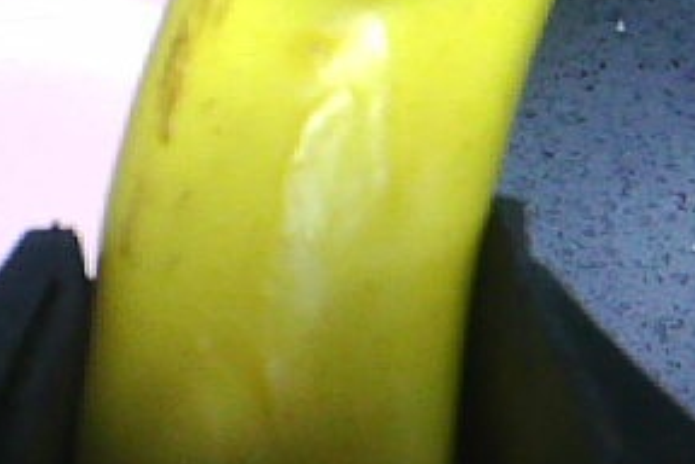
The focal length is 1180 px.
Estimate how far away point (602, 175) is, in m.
0.321
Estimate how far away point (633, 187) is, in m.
0.319
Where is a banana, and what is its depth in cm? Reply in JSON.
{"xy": [324, 117], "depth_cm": 10.4}
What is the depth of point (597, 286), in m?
0.307
